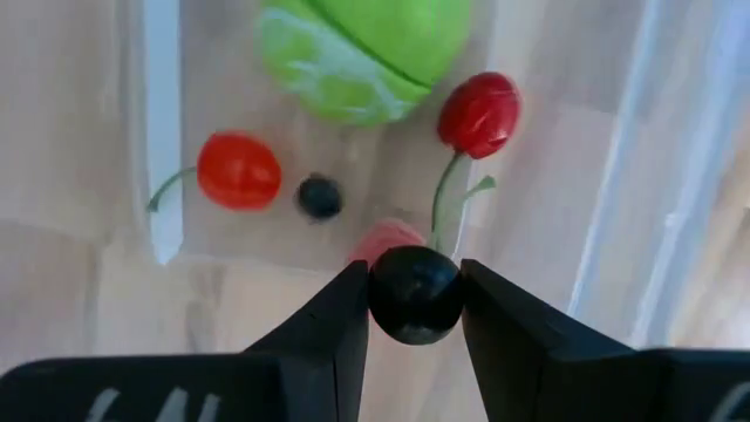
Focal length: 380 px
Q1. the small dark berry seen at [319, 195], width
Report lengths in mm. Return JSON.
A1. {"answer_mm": 16}

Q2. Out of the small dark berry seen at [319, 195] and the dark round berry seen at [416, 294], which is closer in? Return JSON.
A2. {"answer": "dark round berry"}

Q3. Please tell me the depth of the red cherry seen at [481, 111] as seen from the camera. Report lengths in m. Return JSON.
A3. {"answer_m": 0.11}

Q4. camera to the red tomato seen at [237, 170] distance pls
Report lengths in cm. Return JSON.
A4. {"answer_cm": 12}

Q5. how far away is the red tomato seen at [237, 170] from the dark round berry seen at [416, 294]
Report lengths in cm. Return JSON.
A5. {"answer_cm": 7}

